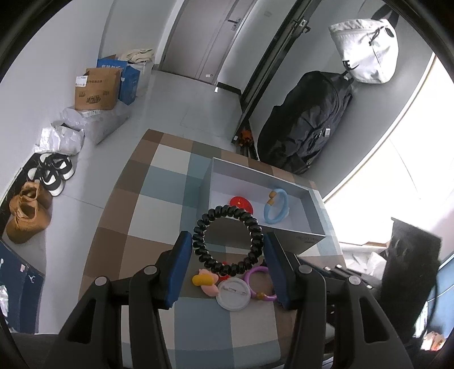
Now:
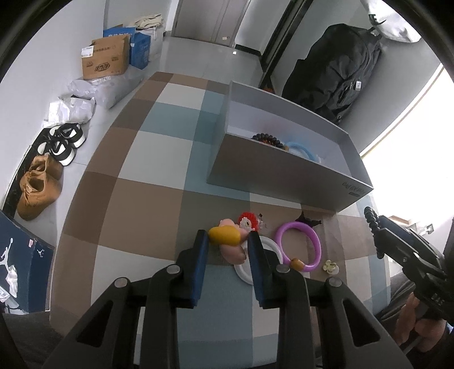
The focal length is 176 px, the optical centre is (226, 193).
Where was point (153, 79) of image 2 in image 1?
[147, 138]
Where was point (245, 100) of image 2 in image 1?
[223, 172]
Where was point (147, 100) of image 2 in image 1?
[143, 163]
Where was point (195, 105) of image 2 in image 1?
[183, 169]
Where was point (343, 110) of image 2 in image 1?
[313, 157]
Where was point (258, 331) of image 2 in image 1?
[237, 343]
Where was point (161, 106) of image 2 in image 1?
[155, 170]
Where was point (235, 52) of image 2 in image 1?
[216, 89]
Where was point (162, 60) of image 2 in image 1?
[148, 96]
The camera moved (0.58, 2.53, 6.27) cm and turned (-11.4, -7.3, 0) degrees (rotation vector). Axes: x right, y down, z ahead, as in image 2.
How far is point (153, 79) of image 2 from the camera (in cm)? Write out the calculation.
Match in image 1: (147, 138)
Lens distortion: too large to triangulate
Depth ~ 22.5 cm
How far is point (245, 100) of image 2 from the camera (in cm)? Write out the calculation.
Match in image 1: (223, 172)
Lens distortion: too large to triangulate
Depth ~ 17.9 cm
